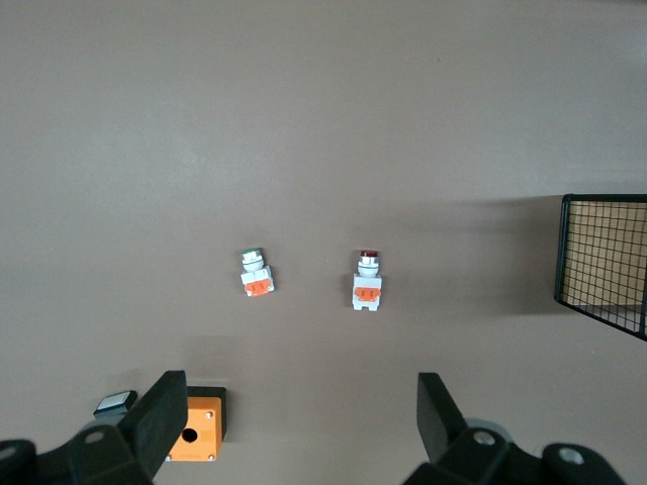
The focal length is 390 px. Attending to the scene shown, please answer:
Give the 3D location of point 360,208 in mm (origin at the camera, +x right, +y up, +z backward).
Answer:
(48, 54, -552)

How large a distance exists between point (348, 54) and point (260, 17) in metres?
0.125

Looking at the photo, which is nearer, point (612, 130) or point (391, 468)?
point (612, 130)

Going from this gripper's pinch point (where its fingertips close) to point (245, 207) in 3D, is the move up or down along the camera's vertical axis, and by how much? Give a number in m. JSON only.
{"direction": "up", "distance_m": 0.117}

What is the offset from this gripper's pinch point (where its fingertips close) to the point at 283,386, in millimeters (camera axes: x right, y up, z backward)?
(-54, -148, -423)

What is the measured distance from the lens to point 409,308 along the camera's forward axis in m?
0.575

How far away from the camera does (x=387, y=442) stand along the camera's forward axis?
0.604 metres

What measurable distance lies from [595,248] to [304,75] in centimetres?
44.5

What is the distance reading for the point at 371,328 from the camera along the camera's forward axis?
0.578m

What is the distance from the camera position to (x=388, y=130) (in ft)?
1.764

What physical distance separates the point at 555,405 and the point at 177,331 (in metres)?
0.587

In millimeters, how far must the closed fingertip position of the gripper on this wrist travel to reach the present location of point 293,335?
420

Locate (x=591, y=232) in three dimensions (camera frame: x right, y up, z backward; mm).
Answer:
(351, 18, -513)

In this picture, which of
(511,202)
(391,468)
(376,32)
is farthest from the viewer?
(391,468)

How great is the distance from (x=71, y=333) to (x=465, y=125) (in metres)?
0.638

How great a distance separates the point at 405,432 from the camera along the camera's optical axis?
602 mm

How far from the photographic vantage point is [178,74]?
1.709 ft

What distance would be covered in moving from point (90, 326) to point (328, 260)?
360 mm

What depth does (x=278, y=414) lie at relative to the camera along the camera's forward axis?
594 mm

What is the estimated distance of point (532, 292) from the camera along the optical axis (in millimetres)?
575

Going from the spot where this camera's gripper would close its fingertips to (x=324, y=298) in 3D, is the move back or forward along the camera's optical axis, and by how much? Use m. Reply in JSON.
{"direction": "forward", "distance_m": 0.406}

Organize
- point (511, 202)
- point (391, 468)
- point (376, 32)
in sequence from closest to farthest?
point (376, 32)
point (511, 202)
point (391, 468)

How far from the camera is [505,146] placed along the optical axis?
1.785 ft

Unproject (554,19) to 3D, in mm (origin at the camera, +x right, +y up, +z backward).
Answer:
(306, 305, -522)

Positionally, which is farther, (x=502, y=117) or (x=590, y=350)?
(x=590, y=350)

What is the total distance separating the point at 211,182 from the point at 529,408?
1.920 ft
